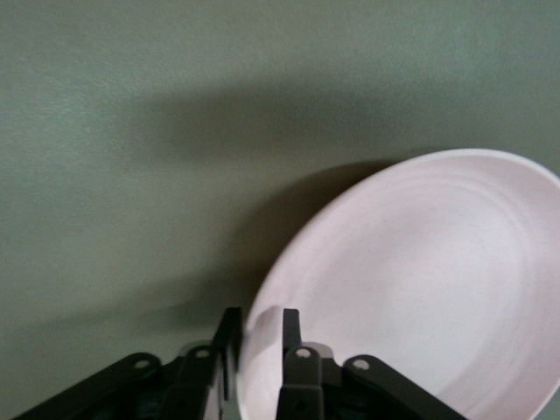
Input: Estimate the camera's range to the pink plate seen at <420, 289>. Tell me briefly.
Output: About 17.3 centimeters from the camera.
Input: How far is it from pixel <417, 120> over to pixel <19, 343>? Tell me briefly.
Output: Roughly 21.2 centimeters.
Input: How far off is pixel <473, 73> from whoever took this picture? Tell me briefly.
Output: Close to 16.2 centimeters.
